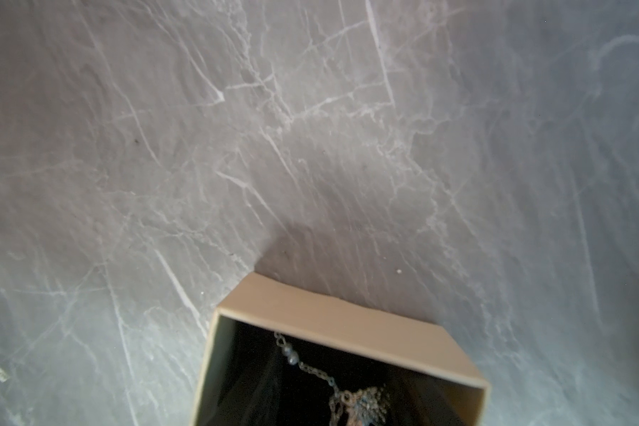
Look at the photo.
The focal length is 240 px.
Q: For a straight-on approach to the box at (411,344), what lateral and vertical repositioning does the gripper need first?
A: Move the gripper 2.6 centimeters to the right and 1.2 centimeters up.
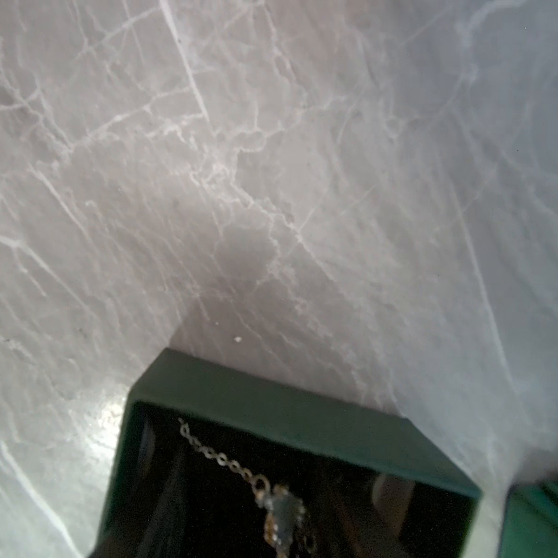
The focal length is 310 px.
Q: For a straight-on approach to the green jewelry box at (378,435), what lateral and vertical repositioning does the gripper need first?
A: Move the gripper 3.4 centimeters to the right and 1.5 centimeters up.
